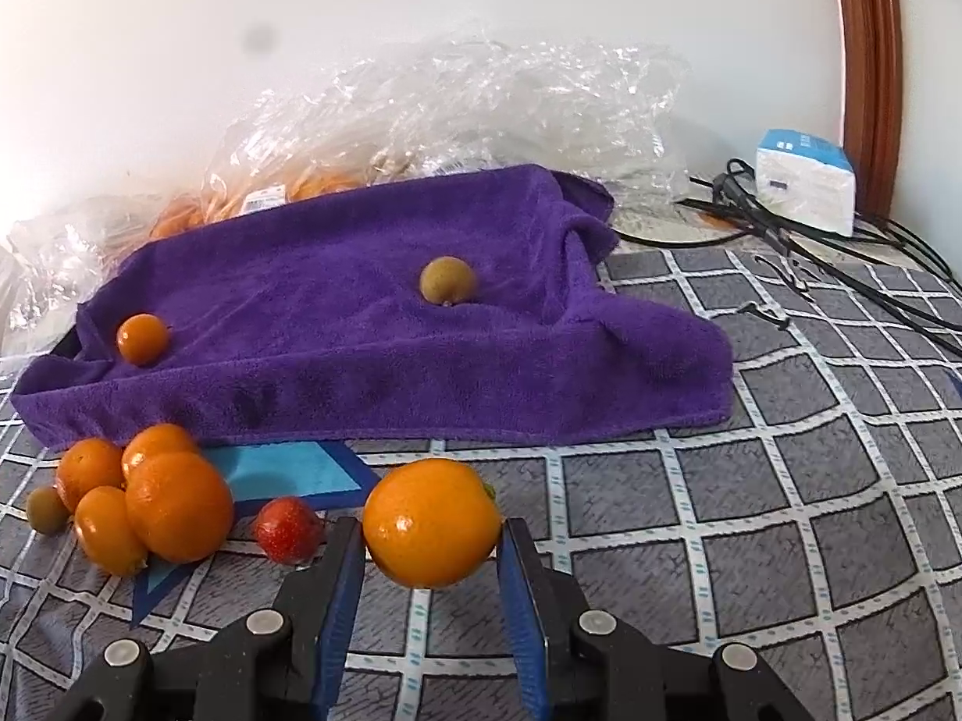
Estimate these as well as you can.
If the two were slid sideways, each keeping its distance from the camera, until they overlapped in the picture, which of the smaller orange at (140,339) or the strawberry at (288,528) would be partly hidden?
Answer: the smaller orange
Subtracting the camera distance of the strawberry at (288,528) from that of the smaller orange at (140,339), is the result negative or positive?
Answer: positive
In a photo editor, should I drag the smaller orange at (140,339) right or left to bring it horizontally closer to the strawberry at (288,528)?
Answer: right
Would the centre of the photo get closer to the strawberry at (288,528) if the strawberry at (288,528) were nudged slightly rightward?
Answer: yes
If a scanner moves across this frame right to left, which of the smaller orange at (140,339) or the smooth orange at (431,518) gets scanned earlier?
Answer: the smooth orange
